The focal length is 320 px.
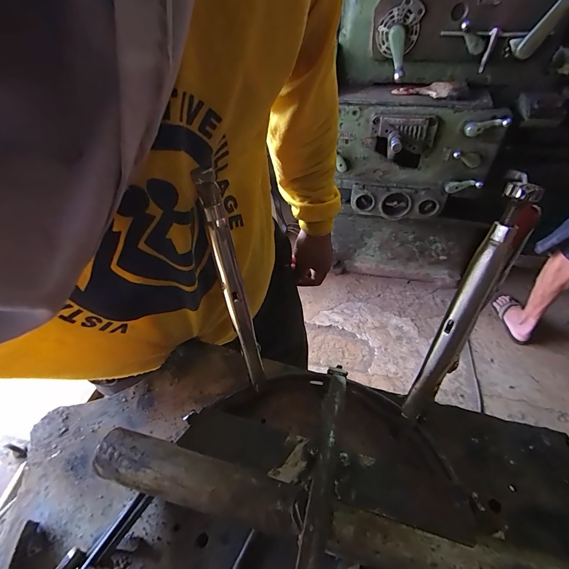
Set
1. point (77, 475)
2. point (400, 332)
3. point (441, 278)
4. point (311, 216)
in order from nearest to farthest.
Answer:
point (77, 475) → point (311, 216) → point (400, 332) → point (441, 278)

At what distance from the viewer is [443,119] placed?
3.241ft

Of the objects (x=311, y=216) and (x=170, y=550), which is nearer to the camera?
(x=170, y=550)

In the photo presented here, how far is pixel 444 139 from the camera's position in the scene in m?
1.02

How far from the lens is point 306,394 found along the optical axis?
282 mm

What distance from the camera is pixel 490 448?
0.25 metres

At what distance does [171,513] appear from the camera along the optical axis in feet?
0.76

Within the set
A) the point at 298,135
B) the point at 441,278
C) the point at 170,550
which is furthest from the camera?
the point at 441,278

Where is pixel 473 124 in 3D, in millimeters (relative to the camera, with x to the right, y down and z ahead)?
(577, -489, 964)

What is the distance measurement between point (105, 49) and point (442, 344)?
0.22m

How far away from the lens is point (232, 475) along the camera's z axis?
200mm

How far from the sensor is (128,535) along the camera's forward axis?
217 millimetres

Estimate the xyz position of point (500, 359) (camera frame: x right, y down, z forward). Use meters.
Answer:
(0.822, 0.284, 1.201)

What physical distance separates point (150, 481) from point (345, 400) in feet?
0.51

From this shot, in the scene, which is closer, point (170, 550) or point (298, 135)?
point (170, 550)

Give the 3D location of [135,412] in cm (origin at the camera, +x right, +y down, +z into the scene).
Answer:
(-13.1, 11.2, 27.8)

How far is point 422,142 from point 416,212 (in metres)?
0.26

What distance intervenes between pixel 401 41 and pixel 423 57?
84 millimetres

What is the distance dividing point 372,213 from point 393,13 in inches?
24.06

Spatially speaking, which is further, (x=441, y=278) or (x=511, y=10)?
(x=441, y=278)

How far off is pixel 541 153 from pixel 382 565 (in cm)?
126.7

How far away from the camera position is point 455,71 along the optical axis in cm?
99.5

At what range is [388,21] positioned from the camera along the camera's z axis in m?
0.95
